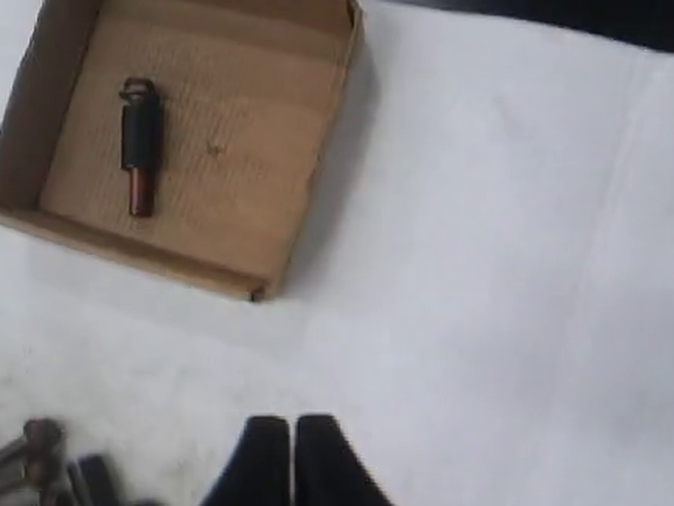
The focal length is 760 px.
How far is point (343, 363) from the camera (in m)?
0.380
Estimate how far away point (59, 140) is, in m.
0.429
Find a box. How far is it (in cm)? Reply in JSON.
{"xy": [121, 249], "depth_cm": 38.6}
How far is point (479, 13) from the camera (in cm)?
38.2
